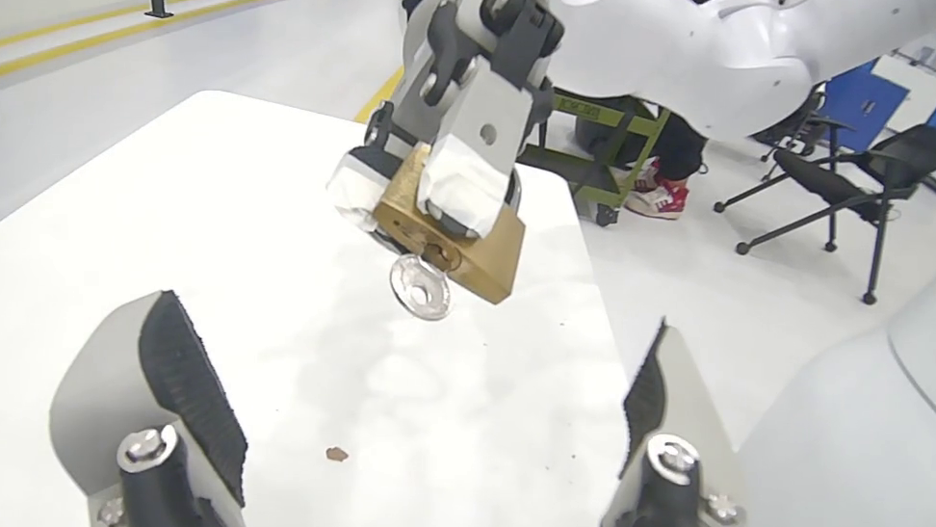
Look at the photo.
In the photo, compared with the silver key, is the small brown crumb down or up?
down

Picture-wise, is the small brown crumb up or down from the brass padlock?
down

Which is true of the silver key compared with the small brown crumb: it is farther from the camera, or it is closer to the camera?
closer

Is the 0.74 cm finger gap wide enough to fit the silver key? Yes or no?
no

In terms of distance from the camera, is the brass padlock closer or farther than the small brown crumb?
closer

